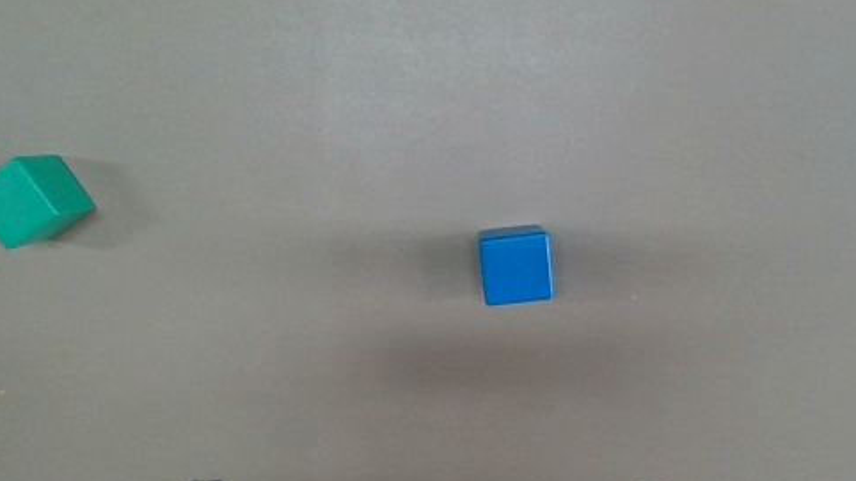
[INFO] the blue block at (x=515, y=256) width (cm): 5.0
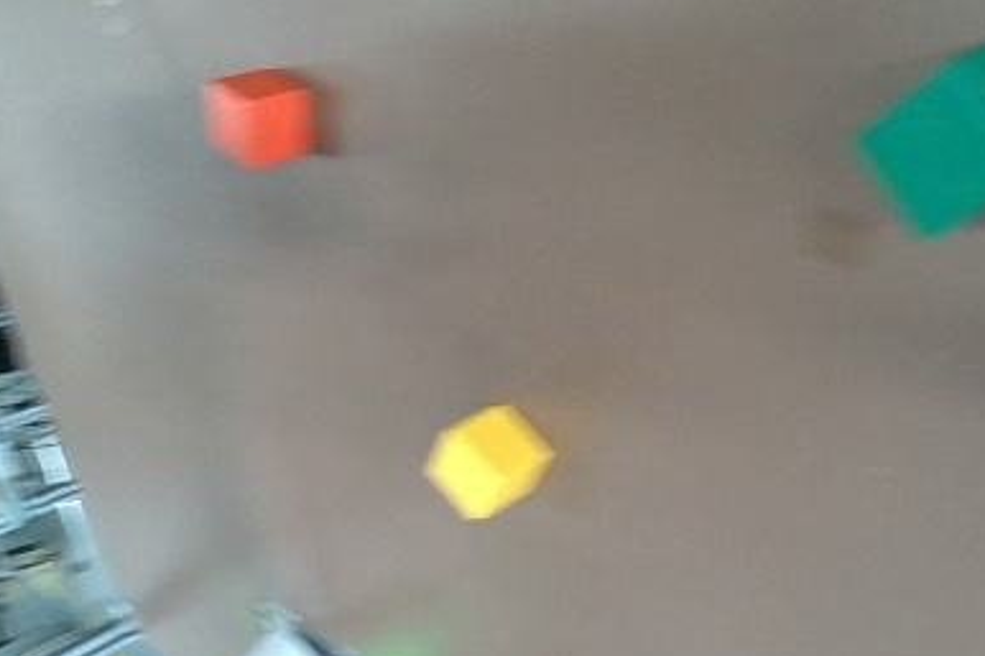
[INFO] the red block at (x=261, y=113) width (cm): 7.9
